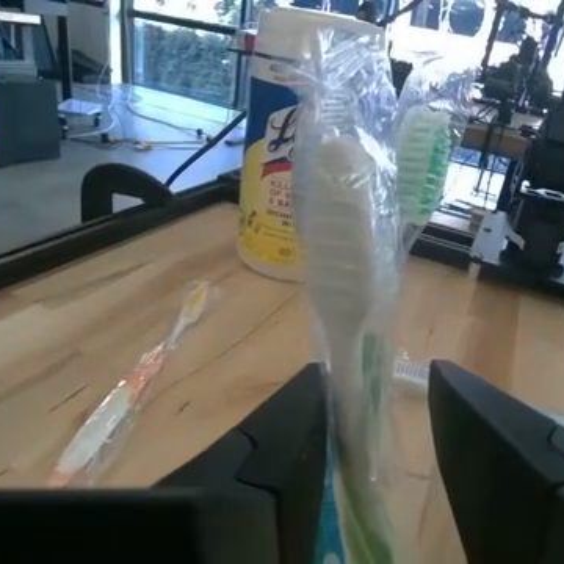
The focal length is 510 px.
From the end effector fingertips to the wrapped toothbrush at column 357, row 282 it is 2.1 cm.
